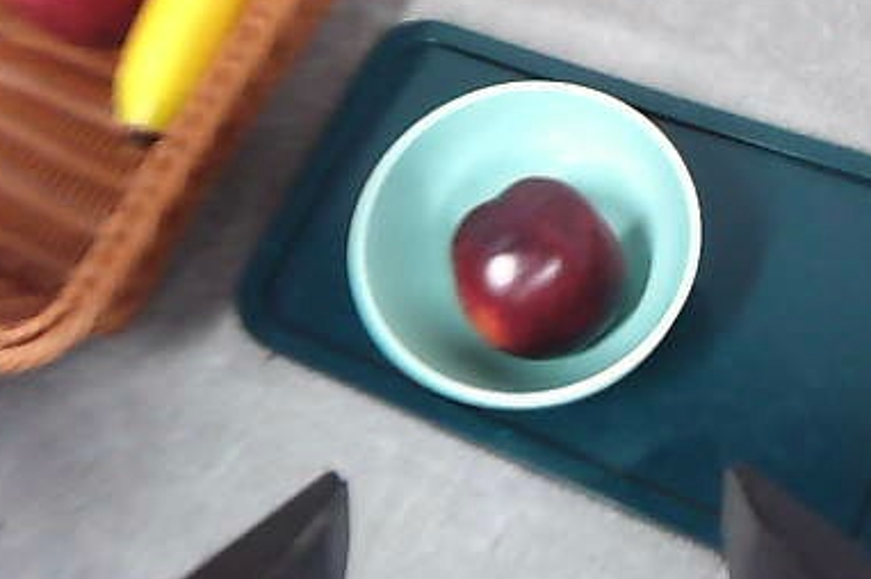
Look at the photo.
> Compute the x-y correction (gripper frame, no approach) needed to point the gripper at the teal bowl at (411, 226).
45 millimetres to the left, 55 millimetres down
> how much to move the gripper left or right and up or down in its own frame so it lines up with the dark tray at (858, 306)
119 millimetres to the right, 81 millimetres down
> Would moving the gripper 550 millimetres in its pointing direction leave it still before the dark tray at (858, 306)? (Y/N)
N
